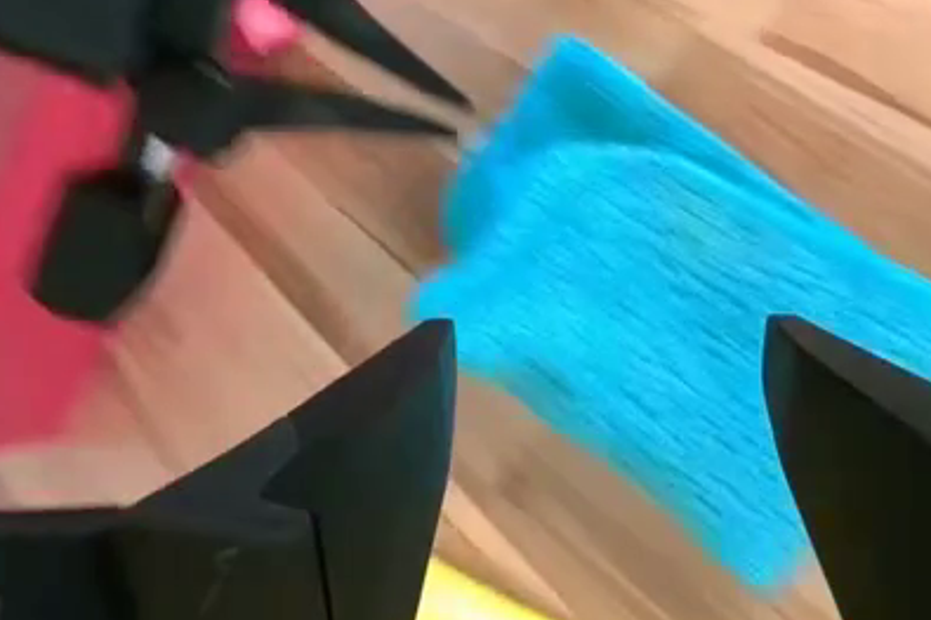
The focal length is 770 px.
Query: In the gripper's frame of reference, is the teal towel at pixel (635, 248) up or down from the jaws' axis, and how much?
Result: Down 0.030 m.
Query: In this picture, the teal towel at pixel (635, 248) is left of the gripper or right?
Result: Right.
